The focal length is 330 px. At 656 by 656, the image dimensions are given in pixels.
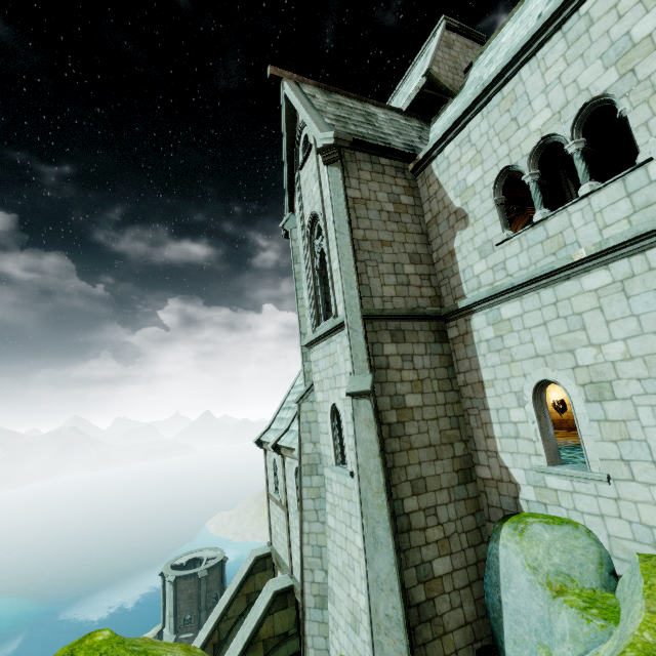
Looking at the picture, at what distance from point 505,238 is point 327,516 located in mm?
9829

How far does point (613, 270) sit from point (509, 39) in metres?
9.84

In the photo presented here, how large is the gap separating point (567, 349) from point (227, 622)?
19789mm

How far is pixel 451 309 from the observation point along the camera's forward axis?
376 inches

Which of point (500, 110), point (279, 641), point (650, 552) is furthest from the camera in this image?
point (279, 641)

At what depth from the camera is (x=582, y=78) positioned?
660 centimetres

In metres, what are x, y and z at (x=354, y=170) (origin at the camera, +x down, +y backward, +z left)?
(-4.92, -10.25, -0.82)

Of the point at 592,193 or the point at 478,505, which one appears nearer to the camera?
the point at 592,193

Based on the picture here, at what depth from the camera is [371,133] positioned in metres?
12.1

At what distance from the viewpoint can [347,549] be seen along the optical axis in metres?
9.32

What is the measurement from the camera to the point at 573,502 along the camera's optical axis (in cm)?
684

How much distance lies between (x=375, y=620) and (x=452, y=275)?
8698 mm

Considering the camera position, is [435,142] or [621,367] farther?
[435,142]

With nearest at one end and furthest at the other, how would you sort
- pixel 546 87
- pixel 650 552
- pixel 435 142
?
pixel 650 552, pixel 546 87, pixel 435 142

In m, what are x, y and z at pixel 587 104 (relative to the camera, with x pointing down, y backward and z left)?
(-4.48, -6.57, -5.20)

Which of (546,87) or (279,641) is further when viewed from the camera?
(279,641)

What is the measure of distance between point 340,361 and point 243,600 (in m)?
15.5

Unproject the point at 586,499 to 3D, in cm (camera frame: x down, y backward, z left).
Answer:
(346, -661, -521)

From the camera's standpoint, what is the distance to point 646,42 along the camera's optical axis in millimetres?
5695

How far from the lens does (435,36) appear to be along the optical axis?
49.7 ft

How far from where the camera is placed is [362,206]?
9.98 m

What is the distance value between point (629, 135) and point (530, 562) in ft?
44.0

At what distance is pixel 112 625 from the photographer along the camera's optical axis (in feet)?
212
